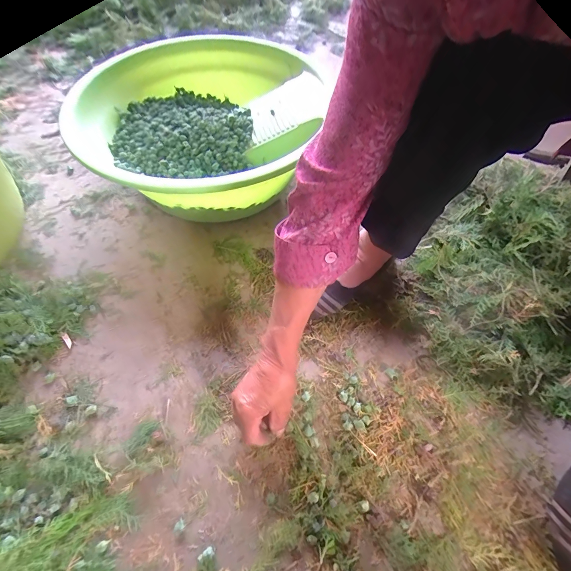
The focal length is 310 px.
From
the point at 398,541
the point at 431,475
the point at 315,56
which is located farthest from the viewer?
the point at 315,56

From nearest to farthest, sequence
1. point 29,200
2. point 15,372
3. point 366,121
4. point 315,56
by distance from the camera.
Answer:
1. point 366,121
2. point 15,372
3. point 29,200
4. point 315,56

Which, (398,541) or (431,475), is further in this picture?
(431,475)

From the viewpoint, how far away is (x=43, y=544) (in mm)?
338

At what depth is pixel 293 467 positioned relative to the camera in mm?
387

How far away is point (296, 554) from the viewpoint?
0.342 meters

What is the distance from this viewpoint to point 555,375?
0.450m

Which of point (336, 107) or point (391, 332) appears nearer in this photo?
point (336, 107)

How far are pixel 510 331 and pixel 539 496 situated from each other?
0.210 meters

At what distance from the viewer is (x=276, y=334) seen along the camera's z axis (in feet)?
1.177

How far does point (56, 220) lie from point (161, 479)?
53.4 centimetres

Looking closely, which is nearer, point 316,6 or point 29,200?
point 29,200

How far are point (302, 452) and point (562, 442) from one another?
1.123 ft

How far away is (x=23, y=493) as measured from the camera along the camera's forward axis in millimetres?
369

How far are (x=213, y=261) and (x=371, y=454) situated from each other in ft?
1.293

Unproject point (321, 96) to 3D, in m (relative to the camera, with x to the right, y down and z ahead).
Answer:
(0.074, -0.388, 0.634)

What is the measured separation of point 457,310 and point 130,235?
59.3cm

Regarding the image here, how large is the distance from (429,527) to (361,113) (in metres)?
0.444

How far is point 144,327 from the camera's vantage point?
0.492 m

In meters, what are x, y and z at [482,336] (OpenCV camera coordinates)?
(0.302, 0.078, 0.476)

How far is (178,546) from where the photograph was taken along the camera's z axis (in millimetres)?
349

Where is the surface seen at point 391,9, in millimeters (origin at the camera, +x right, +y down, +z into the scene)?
(63, -164, 184)

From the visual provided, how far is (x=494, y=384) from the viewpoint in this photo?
440mm
